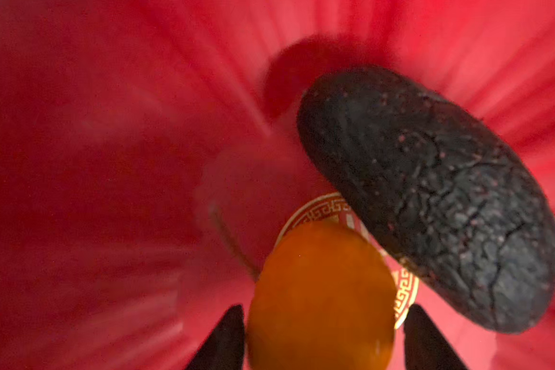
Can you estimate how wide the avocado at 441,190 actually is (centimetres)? 4.3 cm.
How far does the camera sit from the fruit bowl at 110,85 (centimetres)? 9.8 cm.
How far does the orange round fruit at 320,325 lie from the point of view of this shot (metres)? 0.083 m.
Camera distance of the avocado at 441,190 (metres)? 0.085 m.
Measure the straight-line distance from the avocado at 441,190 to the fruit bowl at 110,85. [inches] 4.0 in.
